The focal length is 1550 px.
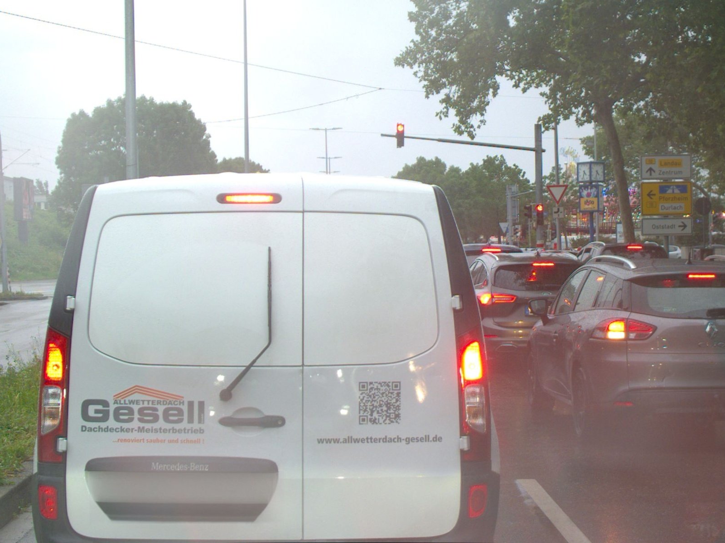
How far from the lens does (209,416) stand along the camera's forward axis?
549 cm

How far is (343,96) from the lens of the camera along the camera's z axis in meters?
5.47

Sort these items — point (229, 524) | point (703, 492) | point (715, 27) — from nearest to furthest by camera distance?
point (229, 524) → point (703, 492) → point (715, 27)

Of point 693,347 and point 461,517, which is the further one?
point 693,347

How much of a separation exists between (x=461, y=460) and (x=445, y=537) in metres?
0.28

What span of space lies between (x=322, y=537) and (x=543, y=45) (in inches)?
1598

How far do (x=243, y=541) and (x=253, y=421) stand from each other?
0.42 meters

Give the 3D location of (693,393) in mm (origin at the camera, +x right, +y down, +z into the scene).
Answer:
(2398, 880, 11287)

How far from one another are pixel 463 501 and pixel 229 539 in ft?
2.74

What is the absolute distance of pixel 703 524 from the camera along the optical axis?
11334 millimetres

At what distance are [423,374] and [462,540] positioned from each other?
60 cm

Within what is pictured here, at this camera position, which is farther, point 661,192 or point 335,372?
point 661,192

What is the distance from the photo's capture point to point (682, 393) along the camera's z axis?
11308 mm

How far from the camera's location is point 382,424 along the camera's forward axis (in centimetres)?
551

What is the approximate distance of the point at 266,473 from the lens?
5.44 meters

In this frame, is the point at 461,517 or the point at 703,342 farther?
the point at 703,342

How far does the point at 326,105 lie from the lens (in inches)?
216

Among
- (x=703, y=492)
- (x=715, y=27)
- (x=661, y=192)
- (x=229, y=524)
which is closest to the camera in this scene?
(x=229, y=524)

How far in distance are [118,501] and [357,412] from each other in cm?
91

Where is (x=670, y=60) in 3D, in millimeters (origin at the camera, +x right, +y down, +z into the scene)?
(7623, -5183, 38456)

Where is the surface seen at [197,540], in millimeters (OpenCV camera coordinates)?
(-577, 940, 5440)

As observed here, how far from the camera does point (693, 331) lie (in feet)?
37.2

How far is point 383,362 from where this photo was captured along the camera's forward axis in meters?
5.51
